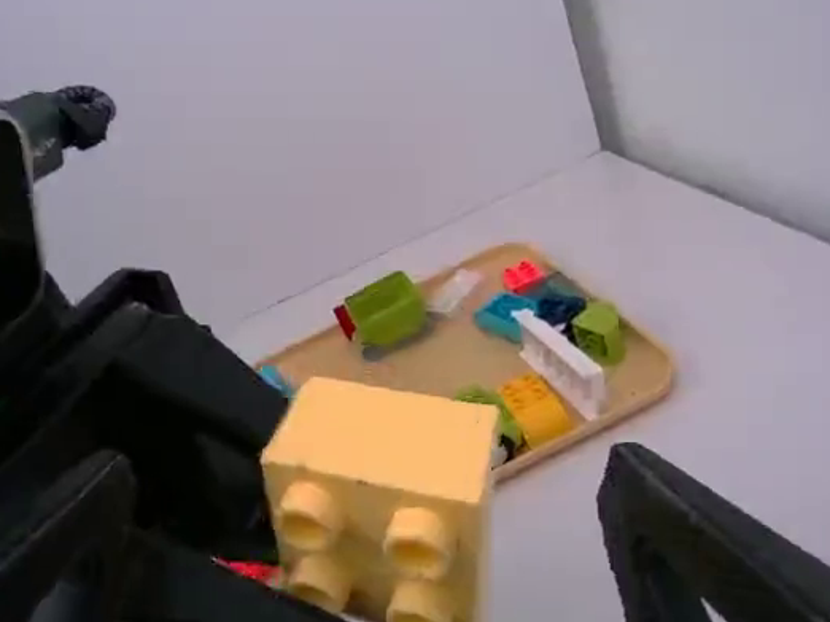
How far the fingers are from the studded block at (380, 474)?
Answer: 0.010 meters
